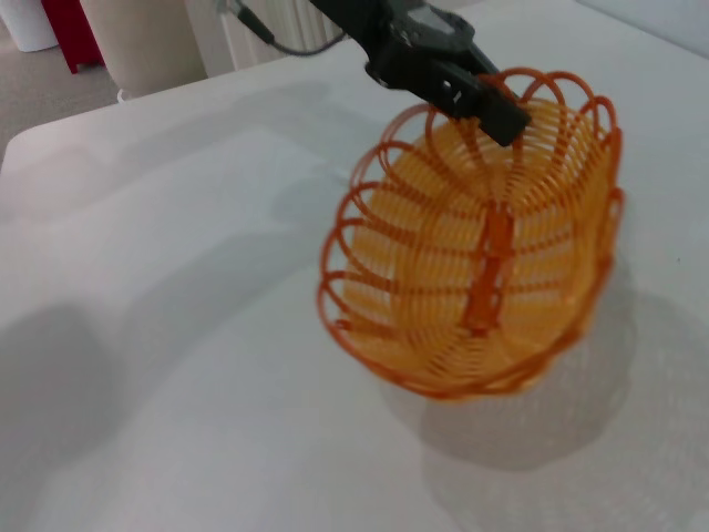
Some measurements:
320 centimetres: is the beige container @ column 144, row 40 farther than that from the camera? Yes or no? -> no
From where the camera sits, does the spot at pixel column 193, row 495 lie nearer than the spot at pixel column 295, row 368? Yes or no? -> yes
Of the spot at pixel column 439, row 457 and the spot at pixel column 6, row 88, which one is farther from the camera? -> Between the spot at pixel column 439, row 457 and the spot at pixel column 6, row 88, the one that lies farther from the camera is the spot at pixel column 6, row 88.
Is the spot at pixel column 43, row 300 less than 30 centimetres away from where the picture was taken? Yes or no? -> no
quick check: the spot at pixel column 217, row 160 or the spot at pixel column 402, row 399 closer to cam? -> In the depth comparison of the spot at pixel column 217, row 160 and the spot at pixel column 402, row 399, the closer one is the spot at pixel column 402, row 399.
